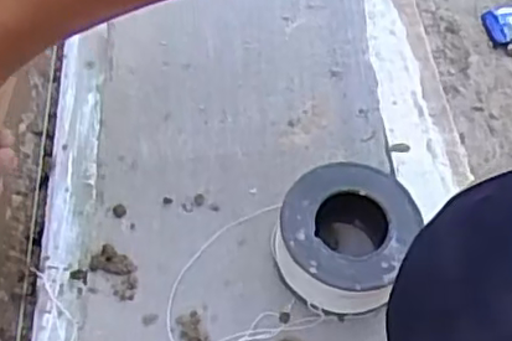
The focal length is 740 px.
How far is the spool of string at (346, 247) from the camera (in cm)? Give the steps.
Edges: (377, 168), (311, 306)
Actual span: about 9.3 cm
Span in the image = sqrt((377 - 311)^2 + (306 - 168)^2) = 153 px
Depth = focal length * actual span / span in the image = 740 * 9.3 / 153 = 45.0 cm
